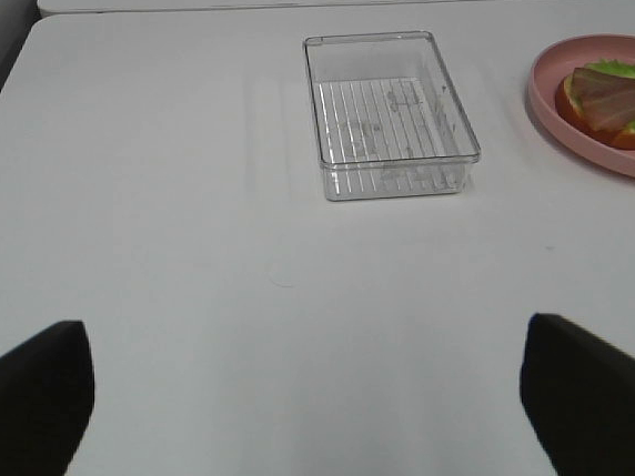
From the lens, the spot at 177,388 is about 370 mm away.
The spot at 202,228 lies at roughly 458 mm from the camera.
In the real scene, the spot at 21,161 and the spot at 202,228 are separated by 193 mm, point to point.
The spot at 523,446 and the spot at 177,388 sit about 223 mm from each other.
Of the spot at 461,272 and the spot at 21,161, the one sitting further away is the spot at 21,161.
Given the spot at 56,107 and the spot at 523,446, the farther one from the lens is the spot at 56,107.
